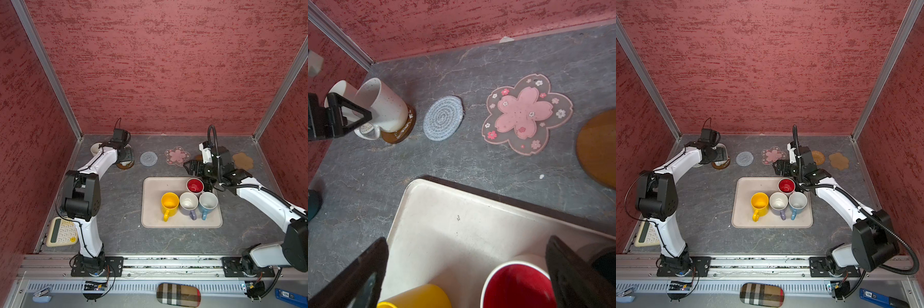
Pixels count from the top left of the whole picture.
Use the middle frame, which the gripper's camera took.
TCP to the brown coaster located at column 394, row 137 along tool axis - 13.4 inches
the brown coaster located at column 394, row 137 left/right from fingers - left by 7.0 inches
